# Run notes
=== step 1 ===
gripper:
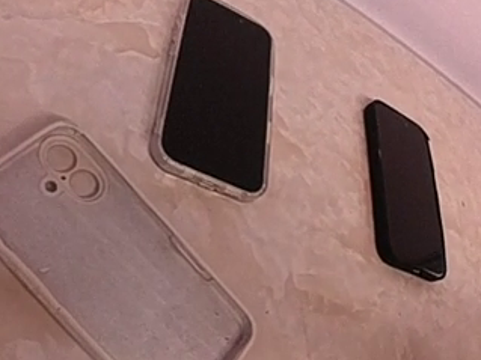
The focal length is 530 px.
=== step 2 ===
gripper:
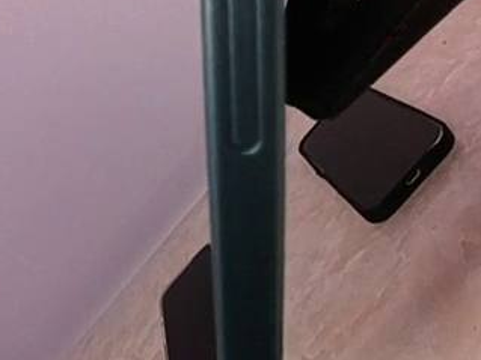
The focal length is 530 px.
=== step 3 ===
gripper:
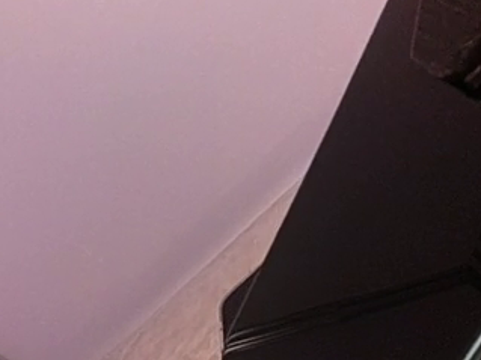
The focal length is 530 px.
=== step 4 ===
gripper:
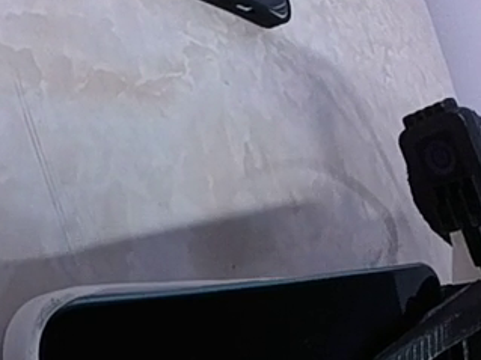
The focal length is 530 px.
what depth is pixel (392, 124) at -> 37 cm.
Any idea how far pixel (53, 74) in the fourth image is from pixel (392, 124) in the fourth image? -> 28 cm.
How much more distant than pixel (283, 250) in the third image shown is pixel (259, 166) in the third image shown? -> 48 cm.
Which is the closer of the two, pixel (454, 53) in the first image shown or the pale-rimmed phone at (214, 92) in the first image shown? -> The pale-rimmed phone at (214, 92) in the first image shown.
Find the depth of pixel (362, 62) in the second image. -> 9 cm.
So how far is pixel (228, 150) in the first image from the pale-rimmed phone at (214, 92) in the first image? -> 4 cm.
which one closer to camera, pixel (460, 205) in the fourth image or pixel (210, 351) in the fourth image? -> Pixel (210, 351) in the fourth image.
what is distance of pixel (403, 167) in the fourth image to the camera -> 37 cm.
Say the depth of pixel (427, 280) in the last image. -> 18 cm.
